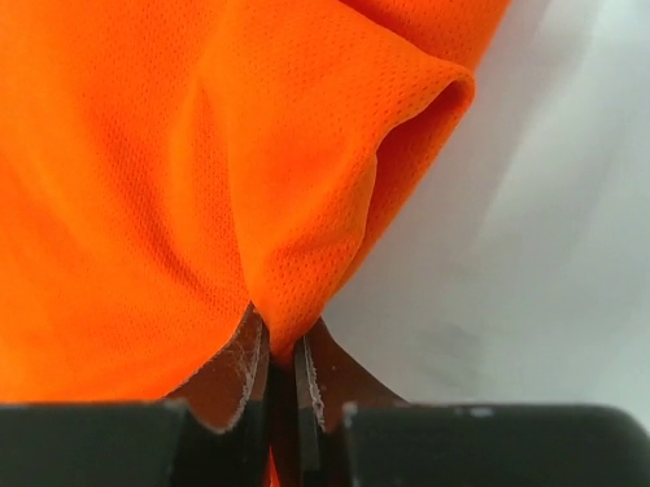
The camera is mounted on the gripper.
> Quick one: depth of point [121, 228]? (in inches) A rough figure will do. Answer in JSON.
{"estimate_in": 6}
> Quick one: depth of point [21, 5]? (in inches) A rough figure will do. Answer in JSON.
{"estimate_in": 6}
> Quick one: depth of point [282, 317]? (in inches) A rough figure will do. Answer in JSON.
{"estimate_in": 4}
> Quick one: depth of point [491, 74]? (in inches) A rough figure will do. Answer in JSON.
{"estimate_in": 5}
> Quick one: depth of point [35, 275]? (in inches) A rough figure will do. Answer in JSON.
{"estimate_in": 7}
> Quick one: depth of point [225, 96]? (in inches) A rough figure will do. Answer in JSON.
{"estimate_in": 5}
